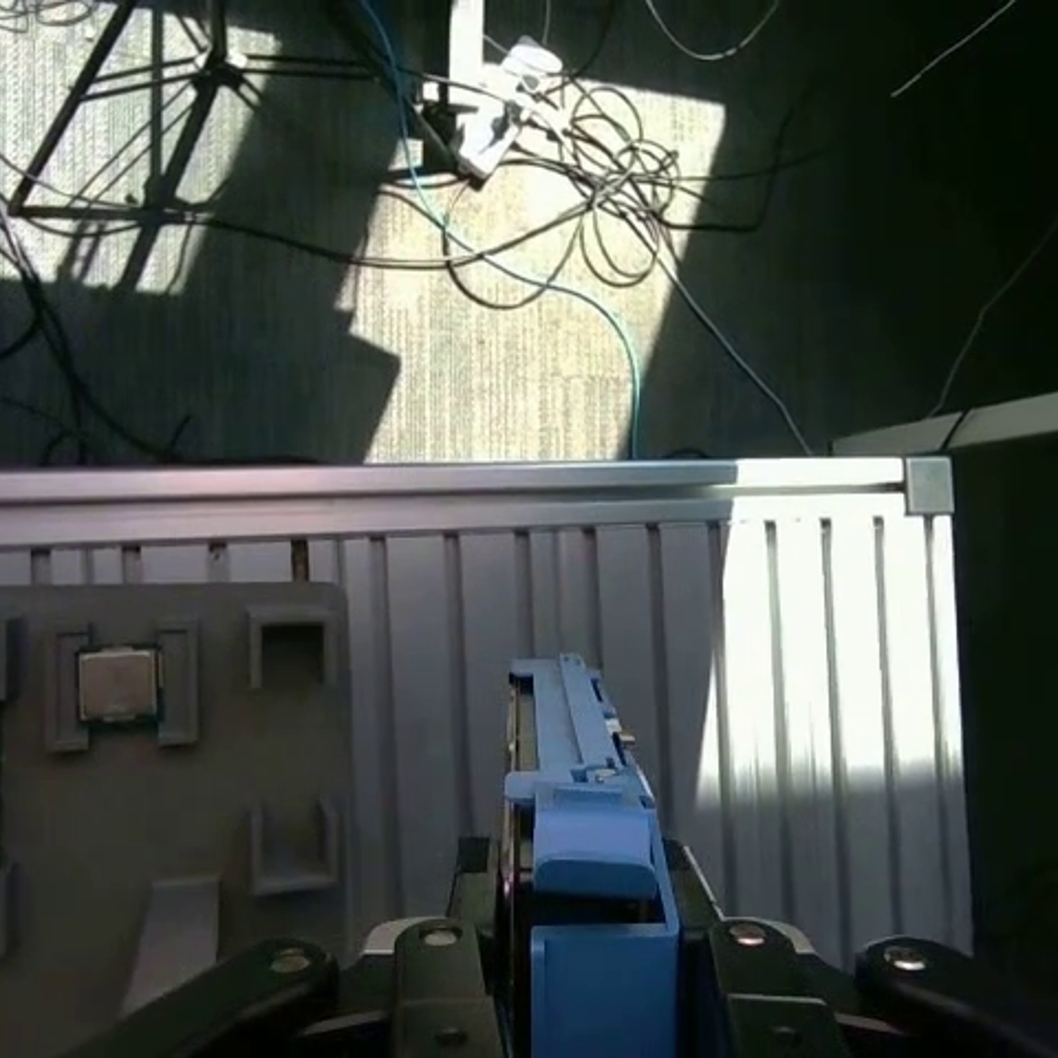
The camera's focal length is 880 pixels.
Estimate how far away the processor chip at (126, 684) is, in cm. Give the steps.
Physical span ≈ 3.5 cm
Endpoints: (78, 684), (159, 684)
Apparent span = 159 − 78 = 81 px
Distance = focal length × physical span ÷ apparent span = 880 × 3.5 ÷ 81 = 38.0 cm
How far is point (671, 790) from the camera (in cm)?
50.7
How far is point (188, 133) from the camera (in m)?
1.25
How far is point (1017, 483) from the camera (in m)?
1.65
